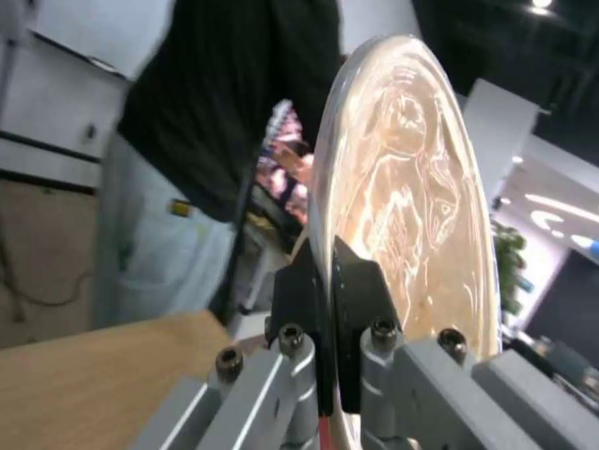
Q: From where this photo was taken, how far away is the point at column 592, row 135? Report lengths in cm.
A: About 419 cm.
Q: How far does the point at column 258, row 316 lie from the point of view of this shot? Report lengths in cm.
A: About 162 cm from the camera.
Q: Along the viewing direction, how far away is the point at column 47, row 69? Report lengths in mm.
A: 2121 mm or so.
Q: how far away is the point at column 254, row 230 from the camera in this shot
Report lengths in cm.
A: It's 149 cm away.
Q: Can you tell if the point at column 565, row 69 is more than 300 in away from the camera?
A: no
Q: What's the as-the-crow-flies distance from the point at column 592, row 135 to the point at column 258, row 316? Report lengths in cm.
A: About 490 cm.
